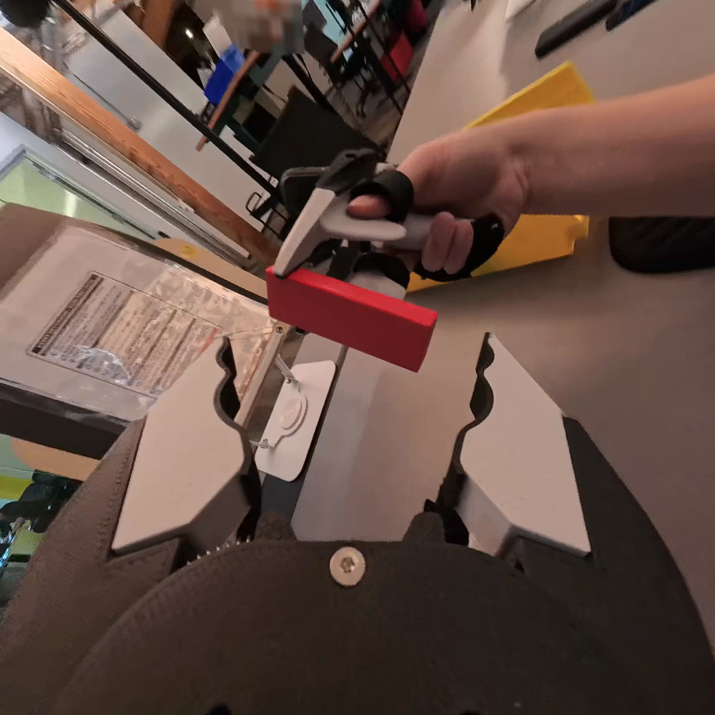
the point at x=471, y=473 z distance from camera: 0.069 m
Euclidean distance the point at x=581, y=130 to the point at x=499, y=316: 0.197 m
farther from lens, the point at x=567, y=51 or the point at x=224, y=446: the point at x=567, y=51
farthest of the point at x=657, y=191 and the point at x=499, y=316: the point at x=499, y=316
